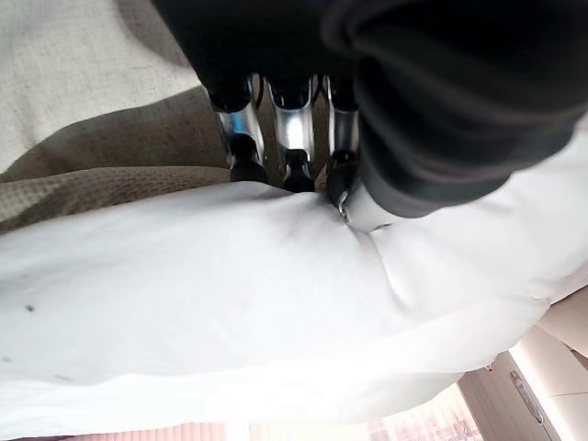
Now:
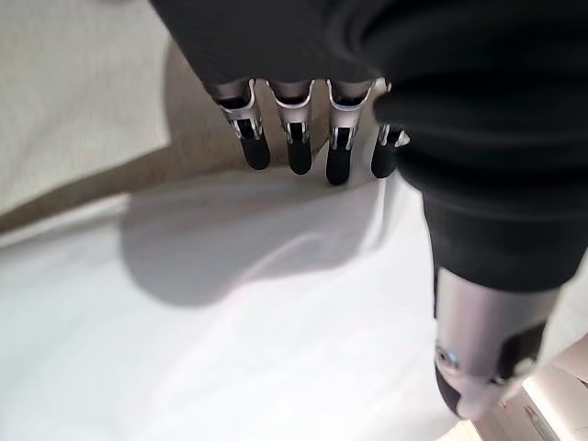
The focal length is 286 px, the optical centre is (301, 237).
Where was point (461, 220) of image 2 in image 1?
on the gripper
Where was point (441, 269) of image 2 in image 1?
on the gripper
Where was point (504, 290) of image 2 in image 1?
on the gripper
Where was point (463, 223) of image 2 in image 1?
on the gripper
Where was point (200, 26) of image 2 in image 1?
on the gripper
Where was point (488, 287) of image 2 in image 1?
on the gripper
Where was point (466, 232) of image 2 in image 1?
on the gripper
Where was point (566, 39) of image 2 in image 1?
on the gripper
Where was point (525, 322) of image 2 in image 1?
on the gripper
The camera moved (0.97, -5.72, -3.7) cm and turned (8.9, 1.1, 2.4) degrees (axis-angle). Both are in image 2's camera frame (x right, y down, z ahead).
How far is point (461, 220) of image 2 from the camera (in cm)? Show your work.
Match in image 1: it moves with the camera, so can't triangulate
Estimated depth ≈ 6.1 cm
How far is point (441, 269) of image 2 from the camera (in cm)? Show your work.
Match in image 1: it moves with the camera, so can't triangulate
Estimated depth ≈ 7.3 cm
